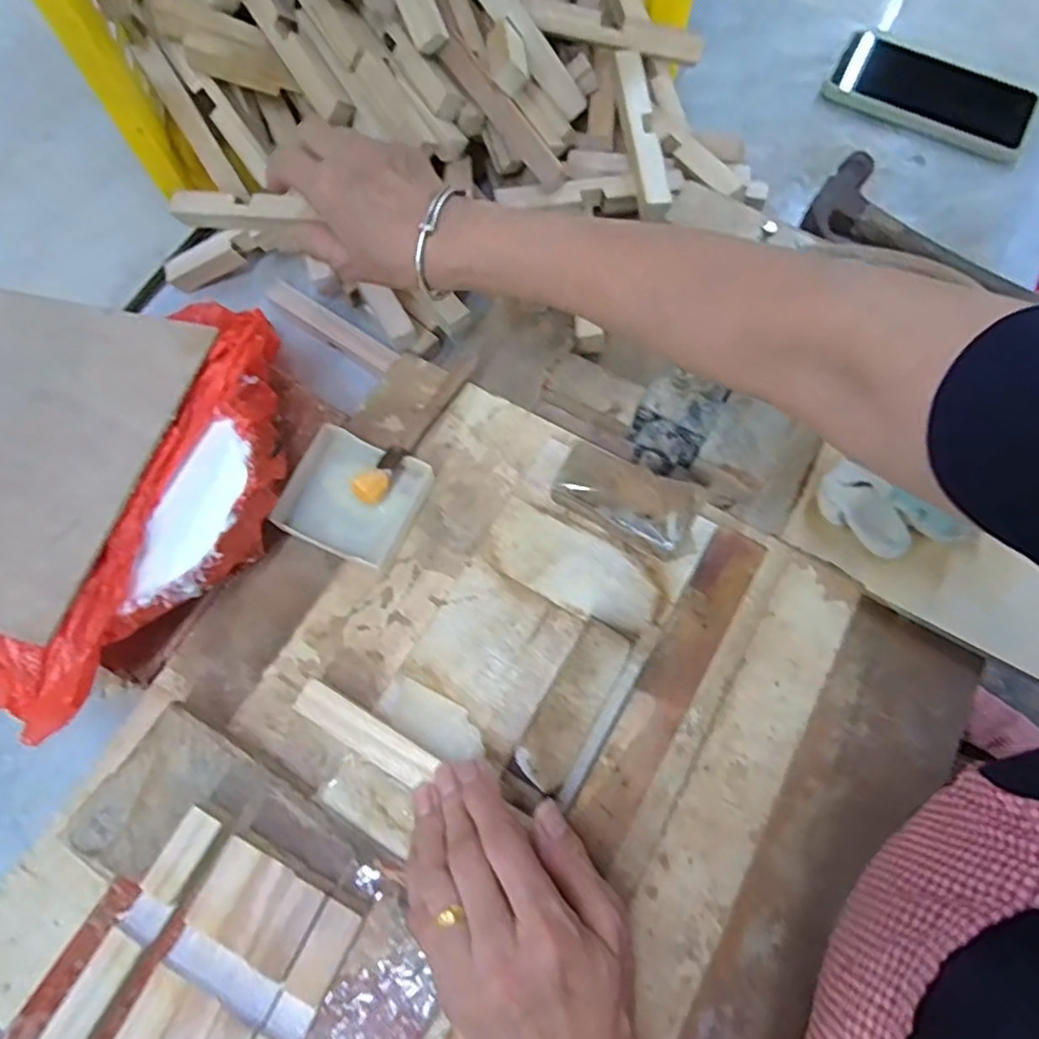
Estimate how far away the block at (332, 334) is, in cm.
47.3
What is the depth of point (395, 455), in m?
0.39
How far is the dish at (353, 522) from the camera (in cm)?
38.7
